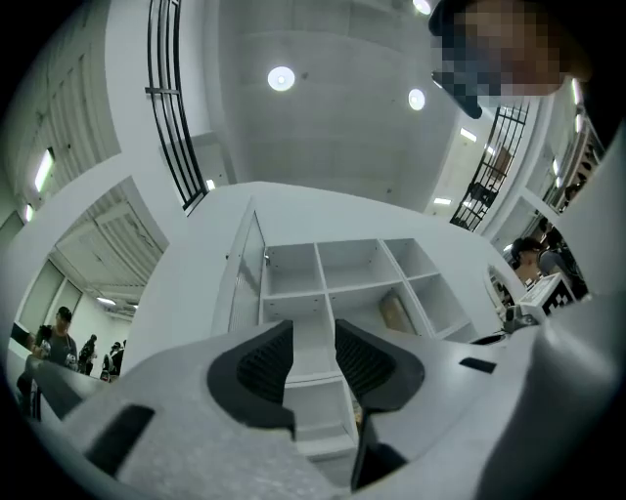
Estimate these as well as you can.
Question: Range to the spot at pixel (234,136)?
Answer: Somewhere near 9.2 feet.

Question: From this vantage point, how far off is the spot at pixel (424,181)?
Answer: Looks like 14.0 feet.

Question: Where in the image do you see a door, and how far from the camera (in feet)?
Answer: (245,284), 1.4 feet

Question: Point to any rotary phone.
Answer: I can't find the rotary phone in this picture.

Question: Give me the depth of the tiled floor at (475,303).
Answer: I don't see a tiled floor.

